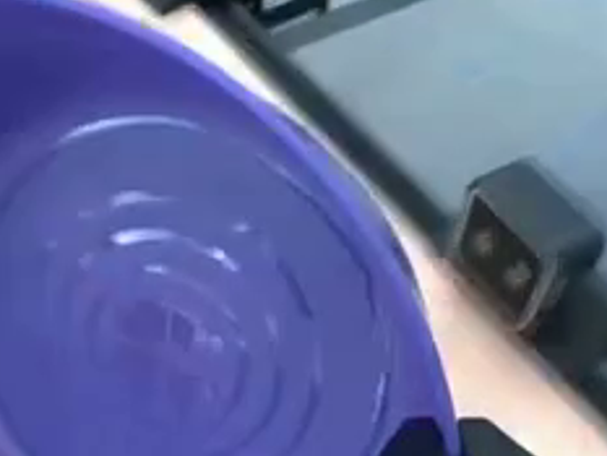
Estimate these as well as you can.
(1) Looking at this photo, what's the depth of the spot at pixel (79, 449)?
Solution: The z-distance from the camera to the spot at pixel (79, 449) is 0.5 feet.
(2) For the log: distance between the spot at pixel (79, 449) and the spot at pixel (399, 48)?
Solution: In the real scene, the spot at pixel (79, 449) and the spot at pixel (399, 48) are separated by 5.2 feet, point to point.
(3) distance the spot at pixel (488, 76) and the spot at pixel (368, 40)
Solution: The Euclidean distance from the spot at pixel (488, 76) to the spot at pixel (368, 40) measures 0.8 feet.
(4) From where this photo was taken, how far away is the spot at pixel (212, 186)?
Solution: From the lens, the spot at pixel (212, 186) is about 0.5 feet away.
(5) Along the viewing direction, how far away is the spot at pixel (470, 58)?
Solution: The estimated depth of the spot at pixel (470, 58) from the camera is 5.4 feet.
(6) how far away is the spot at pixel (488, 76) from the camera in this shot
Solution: Judging by eye, the spot at pixel (488, 76) is 5.3 feet from the camera.
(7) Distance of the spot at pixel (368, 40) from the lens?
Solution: The camera is separated from the spot at pixel (368, 40) by 5.5 feet.
